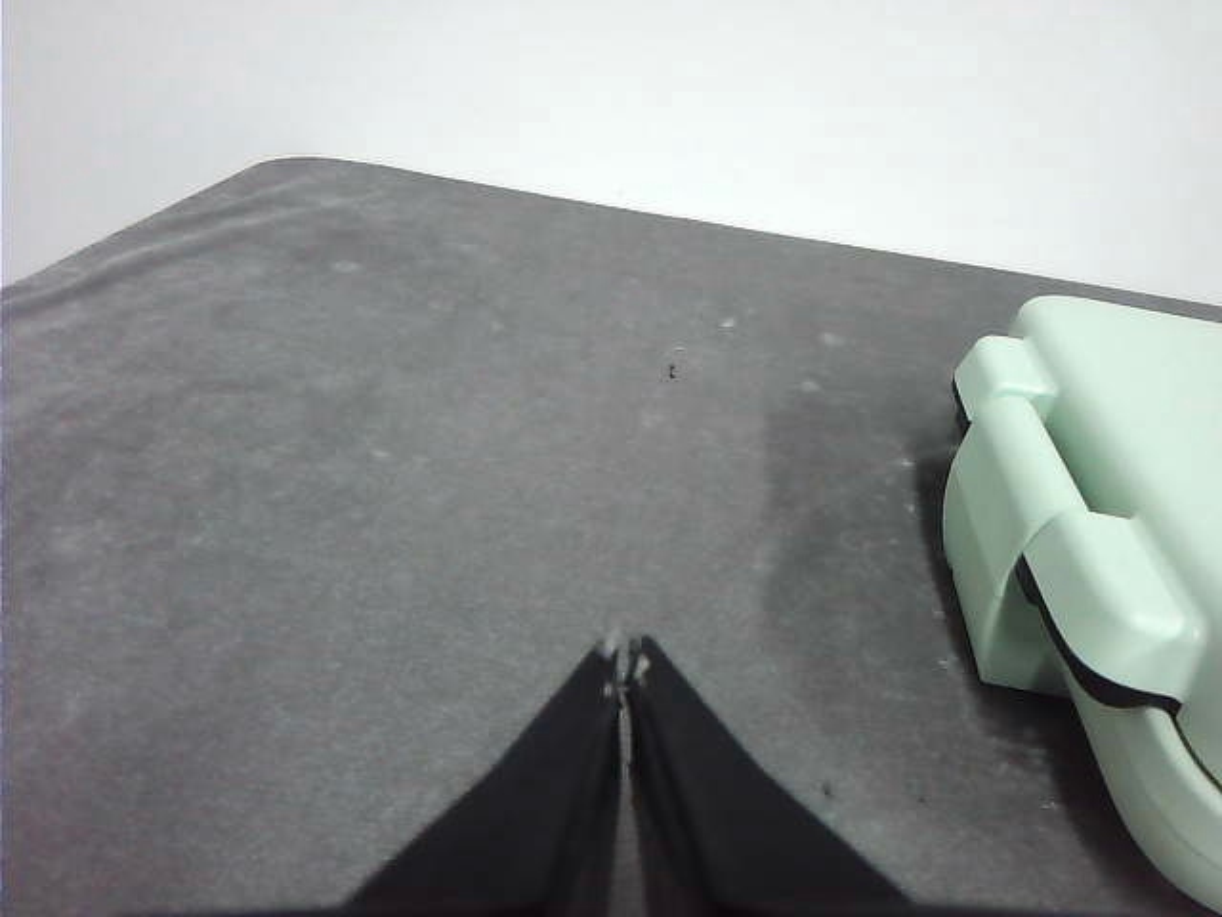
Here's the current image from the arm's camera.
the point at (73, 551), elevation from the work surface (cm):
0
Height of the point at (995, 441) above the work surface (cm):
7
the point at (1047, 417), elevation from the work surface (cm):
7
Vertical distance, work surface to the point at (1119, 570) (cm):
8
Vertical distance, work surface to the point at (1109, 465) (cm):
8
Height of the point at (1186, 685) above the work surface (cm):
6
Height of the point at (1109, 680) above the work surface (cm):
6
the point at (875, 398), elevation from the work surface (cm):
0
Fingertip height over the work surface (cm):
12
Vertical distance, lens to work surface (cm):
21
